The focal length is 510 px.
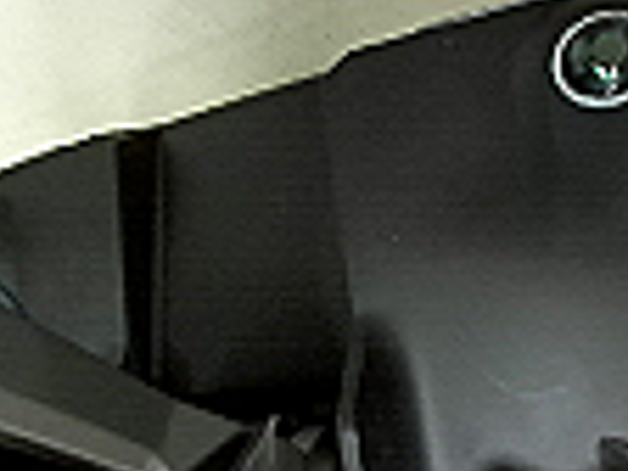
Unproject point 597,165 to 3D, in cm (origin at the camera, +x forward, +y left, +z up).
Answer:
(27.0, -15.8, 3.9)

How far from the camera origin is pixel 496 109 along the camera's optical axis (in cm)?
29.4

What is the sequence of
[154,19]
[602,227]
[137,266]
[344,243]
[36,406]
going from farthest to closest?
[154,19] → [137,266] → [344,243] → [602,227] → [36,406]

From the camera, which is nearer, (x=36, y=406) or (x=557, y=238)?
(x=36, y=406)

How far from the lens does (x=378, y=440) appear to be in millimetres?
303

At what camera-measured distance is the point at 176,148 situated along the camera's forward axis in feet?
1.537

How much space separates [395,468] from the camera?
0.298m

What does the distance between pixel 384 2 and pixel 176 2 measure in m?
0.306

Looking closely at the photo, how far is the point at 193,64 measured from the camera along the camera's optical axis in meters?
0.720

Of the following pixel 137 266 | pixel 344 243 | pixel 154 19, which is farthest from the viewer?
pixel 154 19

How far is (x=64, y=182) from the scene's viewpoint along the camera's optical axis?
460mm

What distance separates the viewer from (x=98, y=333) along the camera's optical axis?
426 mm

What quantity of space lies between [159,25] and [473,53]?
0.573 metres

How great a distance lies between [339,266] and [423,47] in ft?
0.516

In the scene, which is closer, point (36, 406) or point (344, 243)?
point (36, 406)

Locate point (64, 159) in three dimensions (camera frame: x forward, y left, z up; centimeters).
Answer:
(46.3, 21.7, 6.7)

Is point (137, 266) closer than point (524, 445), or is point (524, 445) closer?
point (524, 445)

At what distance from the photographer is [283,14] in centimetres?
66.1

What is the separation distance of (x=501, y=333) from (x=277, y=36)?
1.702ft

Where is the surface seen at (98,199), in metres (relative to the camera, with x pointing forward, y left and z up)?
(0.441, 0.179, 0.031)

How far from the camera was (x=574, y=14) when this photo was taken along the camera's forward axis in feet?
0.898

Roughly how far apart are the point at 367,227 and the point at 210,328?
0.558 ft

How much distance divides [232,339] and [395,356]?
0.149m
